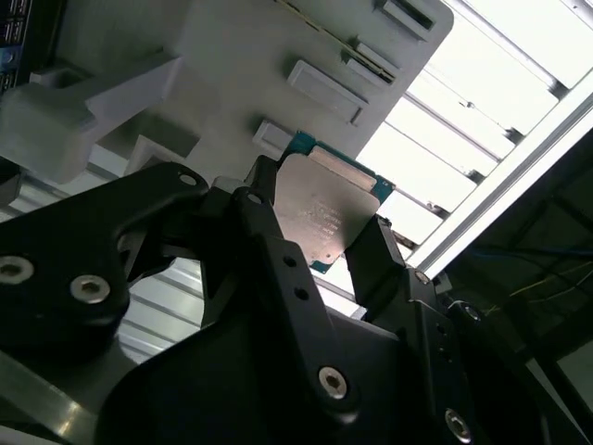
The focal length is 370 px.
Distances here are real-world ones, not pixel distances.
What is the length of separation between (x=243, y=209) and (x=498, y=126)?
0.819 ft

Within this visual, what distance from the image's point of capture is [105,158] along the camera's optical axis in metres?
0.291

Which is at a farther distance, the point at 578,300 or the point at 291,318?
the point at 578,300

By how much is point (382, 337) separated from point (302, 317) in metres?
0.029

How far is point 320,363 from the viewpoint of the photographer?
63 millimetres

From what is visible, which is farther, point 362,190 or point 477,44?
point 477,44

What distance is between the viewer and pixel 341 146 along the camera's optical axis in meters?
0.274

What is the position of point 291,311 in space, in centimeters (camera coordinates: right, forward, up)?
(-0.1, 7.0, -1.7)

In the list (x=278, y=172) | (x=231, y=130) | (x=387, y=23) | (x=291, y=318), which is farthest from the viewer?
(x=231, y=130)

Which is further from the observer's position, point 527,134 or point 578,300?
point 578,300

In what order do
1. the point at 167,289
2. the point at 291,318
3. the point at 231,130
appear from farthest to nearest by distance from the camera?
the point at 167,289, the point at 231,130, the point at 291,318

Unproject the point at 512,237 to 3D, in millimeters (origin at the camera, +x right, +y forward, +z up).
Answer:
(743, 1242, -59)

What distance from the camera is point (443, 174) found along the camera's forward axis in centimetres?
29.3

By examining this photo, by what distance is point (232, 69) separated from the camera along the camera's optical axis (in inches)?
9.81

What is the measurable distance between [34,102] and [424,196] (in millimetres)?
267

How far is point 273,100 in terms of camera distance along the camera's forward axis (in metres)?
0.259

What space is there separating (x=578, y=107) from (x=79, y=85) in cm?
31.6

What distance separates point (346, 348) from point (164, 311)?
0.342m

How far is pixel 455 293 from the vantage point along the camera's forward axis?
140.0 cm

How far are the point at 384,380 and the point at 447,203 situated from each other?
25.9cm

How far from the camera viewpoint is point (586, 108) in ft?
0.858

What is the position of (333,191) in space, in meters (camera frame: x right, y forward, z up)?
(0.015, 0.141, 0.011)

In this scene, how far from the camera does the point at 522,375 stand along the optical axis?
0.299 feet
